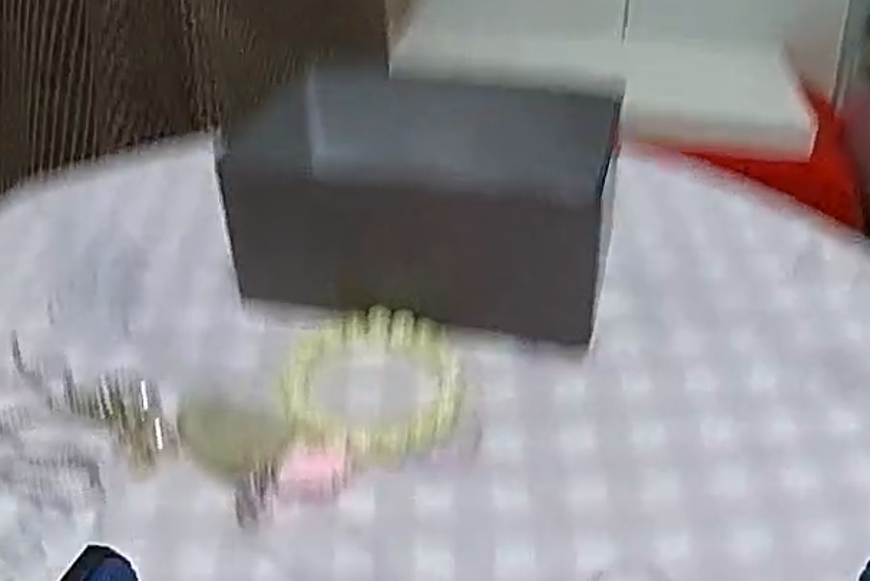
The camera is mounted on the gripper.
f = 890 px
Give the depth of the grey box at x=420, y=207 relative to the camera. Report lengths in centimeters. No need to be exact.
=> around 31 cm
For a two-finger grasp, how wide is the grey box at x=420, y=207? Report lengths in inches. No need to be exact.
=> around 6 in
